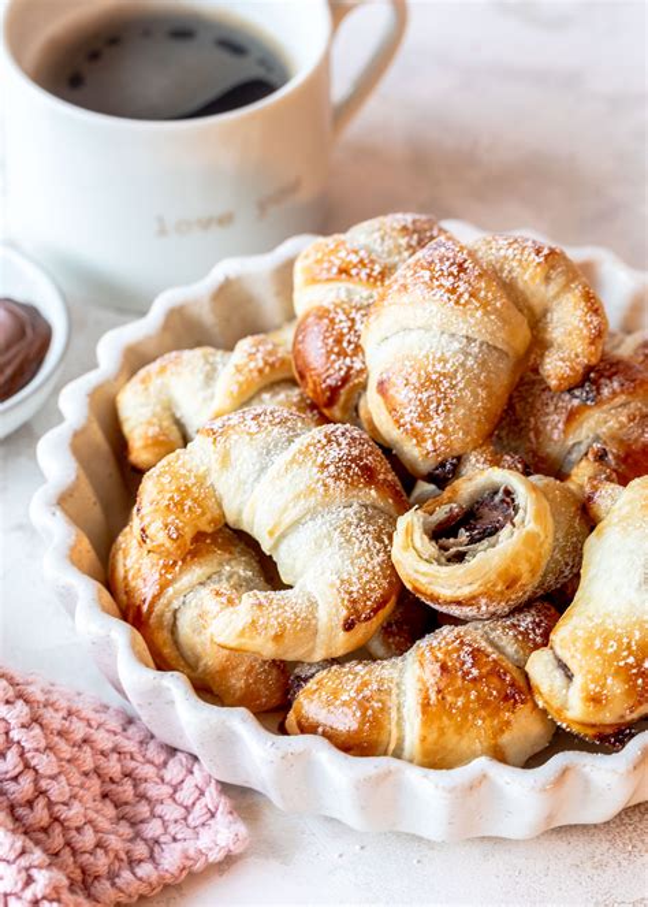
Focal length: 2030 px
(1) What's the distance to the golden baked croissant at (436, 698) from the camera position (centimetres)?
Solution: I'd say 53.4 centimeters.
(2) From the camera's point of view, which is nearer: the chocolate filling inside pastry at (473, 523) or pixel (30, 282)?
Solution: The chocolate filling inside pastry at (473, 523) is closer to the camera.
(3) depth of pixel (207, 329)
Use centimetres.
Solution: The camera is 66.8 centimeters from pixel (207, 329).
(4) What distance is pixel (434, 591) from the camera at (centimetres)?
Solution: Its depth is about 53.0 centimeters.
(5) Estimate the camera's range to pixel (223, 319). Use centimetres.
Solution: The camera is 66.8 centimeters from pixel (223, 319).
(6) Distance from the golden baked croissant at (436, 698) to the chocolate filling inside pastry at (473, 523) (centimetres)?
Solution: The distance is about 4.8 centimeters.
